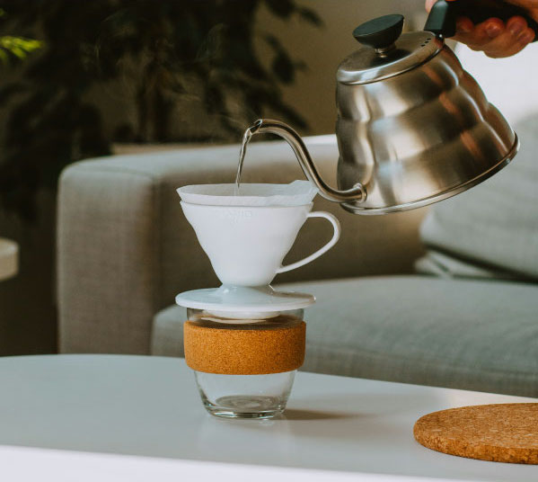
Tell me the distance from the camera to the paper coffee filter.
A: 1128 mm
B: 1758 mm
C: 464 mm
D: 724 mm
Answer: A
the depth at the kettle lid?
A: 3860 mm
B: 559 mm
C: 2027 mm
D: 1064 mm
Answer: D
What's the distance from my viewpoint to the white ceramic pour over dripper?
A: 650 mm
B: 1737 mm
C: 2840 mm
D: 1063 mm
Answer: D
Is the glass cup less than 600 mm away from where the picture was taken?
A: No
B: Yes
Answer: A
